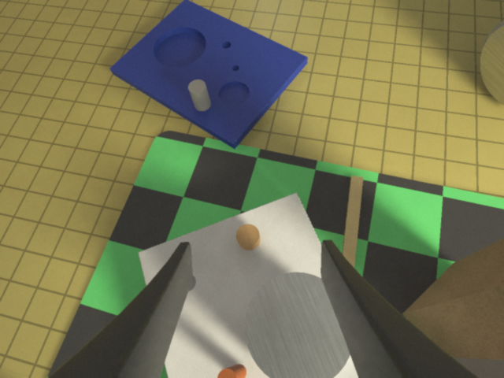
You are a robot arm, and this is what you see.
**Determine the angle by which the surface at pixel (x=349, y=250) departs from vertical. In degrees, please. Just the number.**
90

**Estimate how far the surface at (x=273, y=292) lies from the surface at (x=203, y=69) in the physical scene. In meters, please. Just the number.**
0.23

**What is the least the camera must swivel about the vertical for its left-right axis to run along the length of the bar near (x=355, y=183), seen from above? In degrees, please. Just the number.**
78

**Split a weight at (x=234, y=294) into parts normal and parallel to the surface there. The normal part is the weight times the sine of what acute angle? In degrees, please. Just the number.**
90

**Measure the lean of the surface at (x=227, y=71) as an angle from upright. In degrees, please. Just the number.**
90

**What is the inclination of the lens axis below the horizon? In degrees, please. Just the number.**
65

